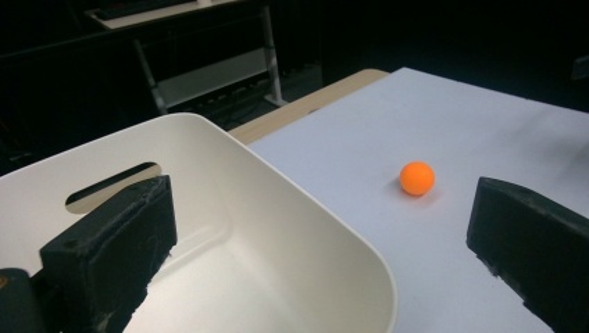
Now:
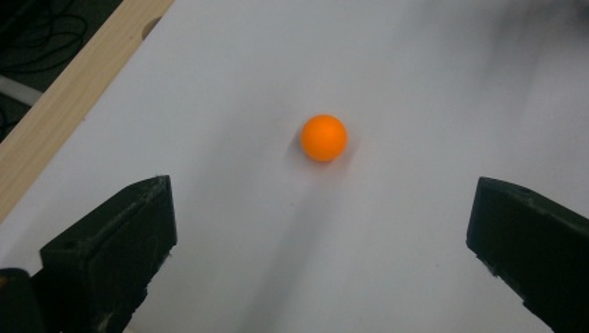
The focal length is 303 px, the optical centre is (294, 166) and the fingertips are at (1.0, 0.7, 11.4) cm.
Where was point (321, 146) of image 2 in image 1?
[414, 180]
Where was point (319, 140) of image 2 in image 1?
[413, 175]
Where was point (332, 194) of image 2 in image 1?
[414, 219]
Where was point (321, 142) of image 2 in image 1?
[415, 177]
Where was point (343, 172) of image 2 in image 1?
[428, 206]
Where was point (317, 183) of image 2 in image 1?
[405, 209]
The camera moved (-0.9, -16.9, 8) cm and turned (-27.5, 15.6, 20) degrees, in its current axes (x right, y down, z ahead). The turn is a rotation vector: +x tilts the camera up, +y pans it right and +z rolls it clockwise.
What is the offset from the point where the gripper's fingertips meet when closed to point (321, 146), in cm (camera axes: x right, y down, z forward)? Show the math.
Same point in image 1: (414, 180)
Lens distortion: small
Without the rotation = (414, 180) rotated by (27.5, -15.6, -20) degrees = (306, 0)
Shift in y = 0 - 146 = -146 px
Pixels from centre = 0 - 166 = -166 px
Depth = (focal length · move down - pixels from centre · move ahead) / shift = (303 · (-16.9) - (-166) · 8) / (-146) = (-5120.7 - (-1328)) / (-146) = -3792.7 / (-146) = 26.0 cm
Right of the camera = (x - centre x) · depth / focal length = (321 - 294) · 26.0 / 303 = 2.3 cm
Down from the camera = (y - centre y) · depth / focal length = (146 - 166) · 26.0 / 303 = -1.7 cm
From the fingertips = (right, down, depth) - fingertips = (2.3, -1.7, 26.0) - (1.0, 0.7, 11.4) = (1.3, -2.4, 14.6) cm
If I closed now, would that point be between the fingertips? no
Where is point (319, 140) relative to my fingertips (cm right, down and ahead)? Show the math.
Same point in image 1: (413, 175)
Lens distortion: small
Without the rotation = (413, 175) rotated by (27.5, -15.6, -20) degrees = (303, -5)
Shift in y = -5 - 140 = -145 px
Pixels from centre = -5 - 166 = -171 px
Depth = (focal length · move down - pixels from centre · move ahead) / shift = (303 · (-16.9) - (-171) · 8) / (-145) = (-5120.7 - (-1368)) / (-145) = -3752.7 / (-145) = 25.9 cm
Right of the camera = (x - centre x) · depth / focal length = (319 - 294) · 25.9 / 303 = 2.1 cm
Down from the camera = (y - centre y) · depth / focal length = (140 - 166) · 25.9 / 303 = -2.2 cm
From the fingertips = (right, down, depth) - fingertips = (2.1, -2.2, 25.9) - (1.0, 0.7, 11.4) = (1.1, -2.9, 14.5) cm
If I closed now, would that point be between the fingertips? no
